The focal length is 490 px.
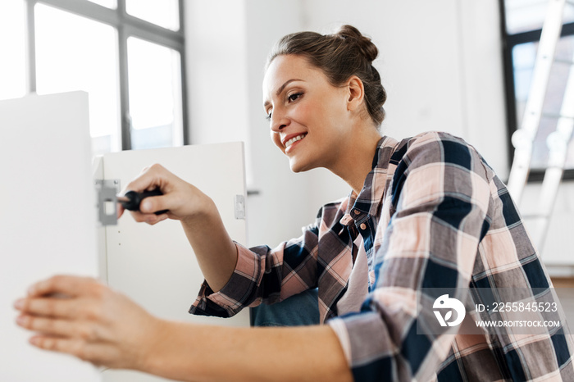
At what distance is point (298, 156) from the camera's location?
40.5 inches

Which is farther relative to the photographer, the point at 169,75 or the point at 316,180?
the point at 316,180

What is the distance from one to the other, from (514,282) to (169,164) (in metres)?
0.83

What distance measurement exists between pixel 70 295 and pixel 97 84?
97.6 inches

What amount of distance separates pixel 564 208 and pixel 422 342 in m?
3.21

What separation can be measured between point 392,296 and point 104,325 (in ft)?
0.90

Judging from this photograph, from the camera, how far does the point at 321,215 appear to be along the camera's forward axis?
3.77ft

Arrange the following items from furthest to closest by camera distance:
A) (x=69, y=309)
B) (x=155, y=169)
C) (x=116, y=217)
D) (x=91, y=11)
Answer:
(x=91, y=11), (x=155, y=169), (x=116, y=217), (x=69, y=309)

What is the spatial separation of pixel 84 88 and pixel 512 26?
2887mm

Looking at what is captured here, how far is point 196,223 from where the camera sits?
0.86 meters

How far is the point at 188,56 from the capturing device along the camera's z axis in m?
3.26

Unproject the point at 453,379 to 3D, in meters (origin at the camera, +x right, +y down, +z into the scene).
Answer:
(0.26, 0.30, 0.77)

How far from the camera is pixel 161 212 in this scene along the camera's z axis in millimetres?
739

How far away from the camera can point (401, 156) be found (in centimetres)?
88

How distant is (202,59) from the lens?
321 centimetres

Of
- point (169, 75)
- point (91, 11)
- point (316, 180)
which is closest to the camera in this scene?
point (91, 11)

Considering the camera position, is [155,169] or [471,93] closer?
[155,169]

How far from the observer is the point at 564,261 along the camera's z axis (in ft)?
10.3

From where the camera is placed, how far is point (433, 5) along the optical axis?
135 inches

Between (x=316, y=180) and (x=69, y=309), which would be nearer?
(x=69, y=309)

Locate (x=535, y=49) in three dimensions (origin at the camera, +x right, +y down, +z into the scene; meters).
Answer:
(1.74, -0.99, 3.45)

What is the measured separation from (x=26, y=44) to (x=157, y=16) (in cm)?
105

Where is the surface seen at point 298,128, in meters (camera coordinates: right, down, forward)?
(0.02, -0.13, 1.03)
